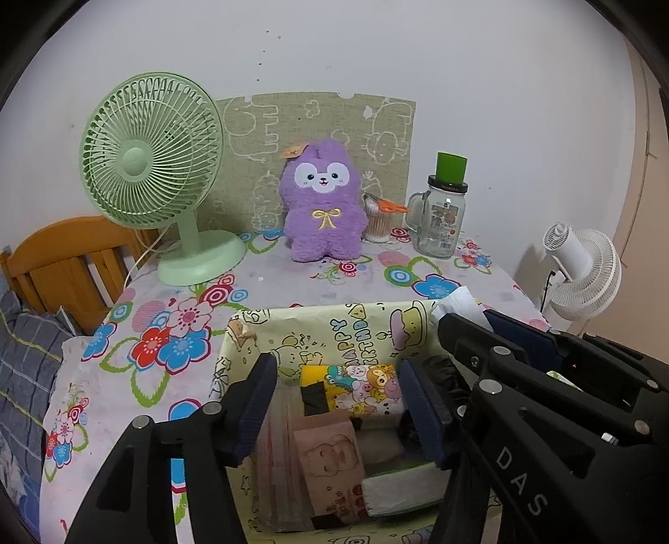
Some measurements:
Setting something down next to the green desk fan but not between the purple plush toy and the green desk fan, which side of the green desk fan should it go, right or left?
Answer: left
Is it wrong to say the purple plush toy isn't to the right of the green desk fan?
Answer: yes
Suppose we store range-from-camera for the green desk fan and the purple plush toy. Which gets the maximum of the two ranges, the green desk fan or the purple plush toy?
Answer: the purple plush toy
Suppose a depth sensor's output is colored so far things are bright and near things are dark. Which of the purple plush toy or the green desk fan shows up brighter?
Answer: the purple plush toy
